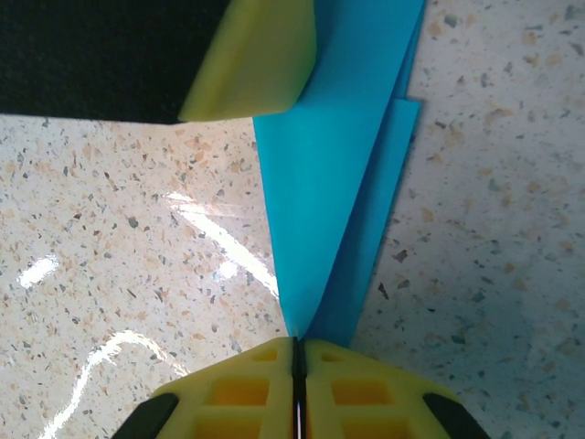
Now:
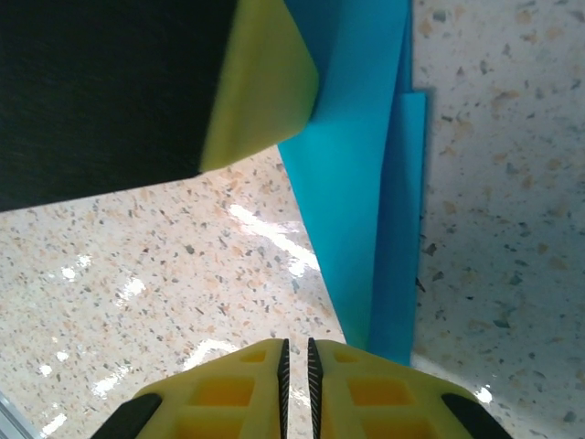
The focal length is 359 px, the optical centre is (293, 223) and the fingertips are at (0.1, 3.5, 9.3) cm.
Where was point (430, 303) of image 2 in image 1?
[391, 311]
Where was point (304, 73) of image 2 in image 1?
[307, 43]
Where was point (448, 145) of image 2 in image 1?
[437, 152]
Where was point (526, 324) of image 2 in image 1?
[482, 342]
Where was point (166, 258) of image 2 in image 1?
[102, 228]
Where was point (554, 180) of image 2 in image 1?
[531, 203]
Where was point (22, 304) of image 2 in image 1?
out of view
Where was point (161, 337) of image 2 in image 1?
[77, 320]
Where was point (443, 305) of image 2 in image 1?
[404, 315]
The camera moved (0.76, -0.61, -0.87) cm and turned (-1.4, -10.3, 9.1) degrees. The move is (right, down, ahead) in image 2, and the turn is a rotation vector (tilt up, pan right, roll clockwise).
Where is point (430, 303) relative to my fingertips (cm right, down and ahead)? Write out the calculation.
Same point in image 1: (391, 311)
Lens distortion: small
With the camera's turn undone = (391, 311) rotated by (1.4, 10.3, -9.1) degrees = (477, 285)
Shift in x = 477 - 430 = 47 px
Pixels from centre = 477 - 293 = 184 px
Depth = (focal length × move right - pixels from centre × move ahead) / shift = (359 × 0.76 - 184 × (-0.87)) / 47 = (272.84 - (-160.08)) / 47 = 432.92 / 47 = 9.2 cm
Right of the camera = (x - centre x) × depth / focal length = (430 - 293) × 9.2 / 359 = 3.5 cm
Down from the camera = (y - centre y) × depth / focal length = (303 - 223) × 9.2 / 359 = 2.1 cm
Offset = (right, down, depth) - fingertips = (3.5, 2.1, 9.2) - (0.1, 3.5, 9.3) = (3.4, -1.4, -0.1) cm
Between the fingers? maybe
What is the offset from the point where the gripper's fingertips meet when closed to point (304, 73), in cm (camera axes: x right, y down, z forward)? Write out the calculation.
Same point in image 1: (307, 43)
Lens distortion: small
With the camera's turn undone = (307, 43) rotated by (1.4, 10.3, -9.1) degrees = (343, 24)
Shift in y = 24 - 73 = -49 px
Pixels from centre = 24 - 223 = -199 px
Depth = (focal length × move down - pixels from centre × move ahead) / shift = (359 × (-0.61) - (-199) × (-0.87)) / (-49) = (-218.99 - 173.13) / (-49) = -392.12 / (-49) = 8.0 cm
Right of the camera = (x - centre x) × depth / focal length = (304 - 293) × 8.0 / 359 = 0.2 cm
Down from the camera = (y - centre y) × depth / focal length = (73 - 223) × 8.0 / 359 = -3.3 cm
Offset = (right, down, depth) - fingertips = (0.2, -3.3, 8.0) - (0.1, 3.5, 9.3) = (0.1, -6.8, -1.3) cm
Between the fingers? no
